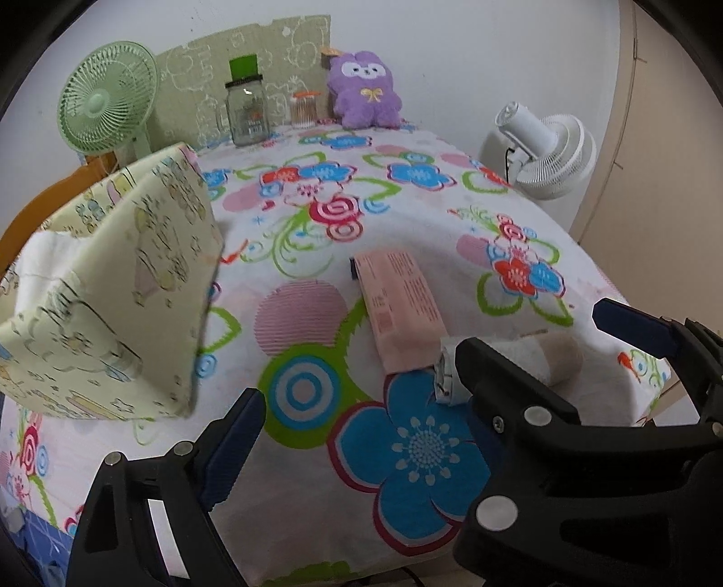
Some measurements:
> How far does the camera sit from the spot at [487, 137]? Use cm. Answer in JSON.
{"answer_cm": 64.5}
> How far does the camera sit from the spot at [177, 138]? Use cm. Answer in JSON.
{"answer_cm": 44.0}
> How far does the camera sit from the spot at [335, 264]? Use cm. Answer in JSON.
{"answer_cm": 19.1}
> How far does the camera sit from the spot at [415, 151]? Use cm. Answer in JSON.
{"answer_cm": 35.4}
